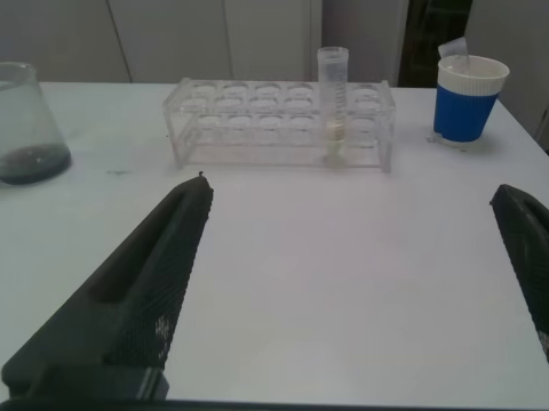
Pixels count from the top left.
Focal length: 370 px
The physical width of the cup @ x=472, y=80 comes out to 6 centimeters.
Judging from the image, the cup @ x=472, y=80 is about 10 centimeters long.
